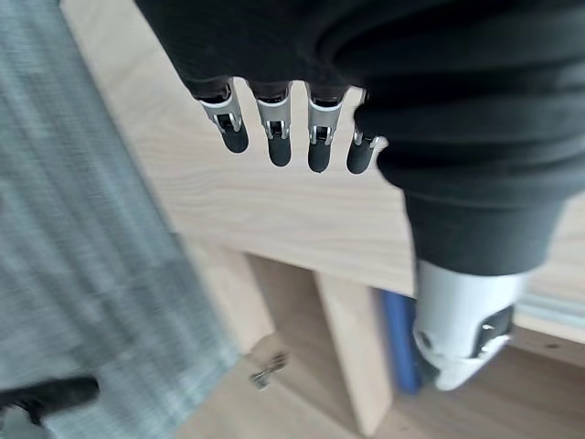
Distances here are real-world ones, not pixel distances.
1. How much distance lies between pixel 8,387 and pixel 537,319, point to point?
778 millimeters
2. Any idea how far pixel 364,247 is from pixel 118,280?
546 millimeters
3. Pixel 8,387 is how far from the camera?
492 millimeters
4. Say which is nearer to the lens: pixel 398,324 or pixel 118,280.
Pixel 398,324
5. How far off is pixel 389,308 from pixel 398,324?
36 millimeters
